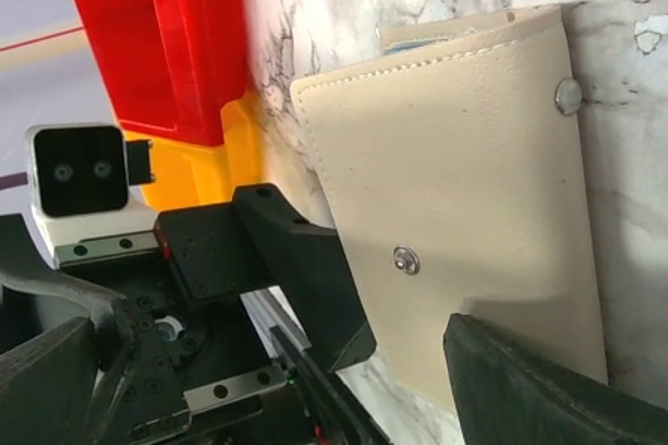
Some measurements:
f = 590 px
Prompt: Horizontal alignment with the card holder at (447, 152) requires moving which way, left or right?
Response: Right.

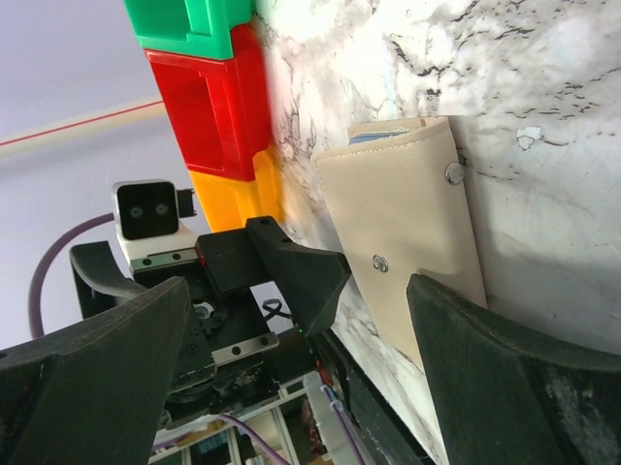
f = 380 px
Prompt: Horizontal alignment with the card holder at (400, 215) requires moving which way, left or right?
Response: Right.

